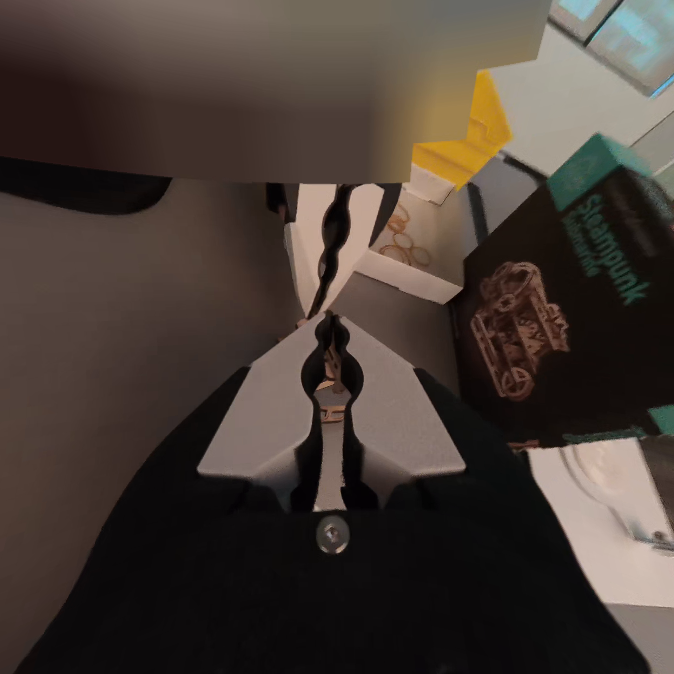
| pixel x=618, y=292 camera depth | 165 mm. |
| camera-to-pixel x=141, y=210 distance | 243 mm. |
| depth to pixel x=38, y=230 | 208 mm. |
